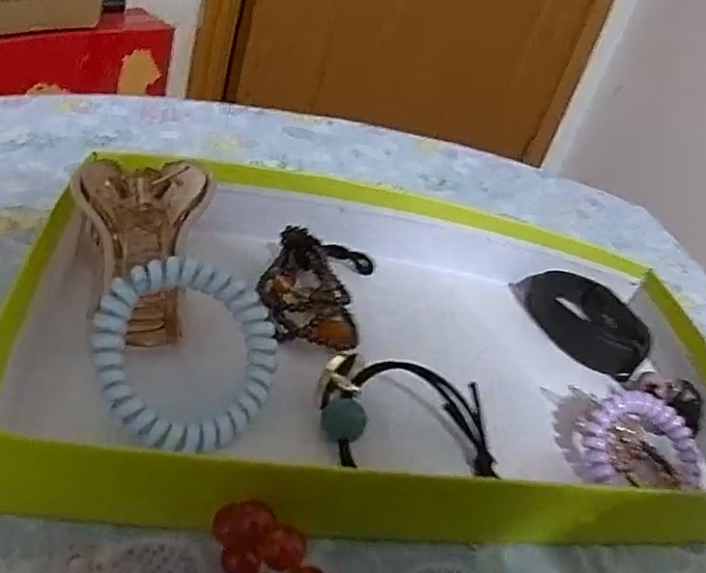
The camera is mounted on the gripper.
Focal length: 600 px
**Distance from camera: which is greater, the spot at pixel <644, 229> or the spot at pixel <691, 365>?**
the spot at pixel <644, 229>

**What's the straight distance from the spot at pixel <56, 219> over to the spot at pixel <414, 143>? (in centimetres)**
30.0 cm

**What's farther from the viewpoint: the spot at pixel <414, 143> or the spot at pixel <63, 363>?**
the spot at pixel <414, 143>

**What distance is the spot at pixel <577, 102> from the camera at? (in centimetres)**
138.8 cm

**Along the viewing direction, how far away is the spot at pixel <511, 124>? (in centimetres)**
134.2 cm

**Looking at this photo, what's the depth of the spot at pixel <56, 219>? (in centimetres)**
18.2 cm

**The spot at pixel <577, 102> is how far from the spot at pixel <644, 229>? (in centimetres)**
106.1 cm

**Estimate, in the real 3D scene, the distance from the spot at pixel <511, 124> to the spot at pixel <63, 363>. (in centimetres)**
132.7 cm

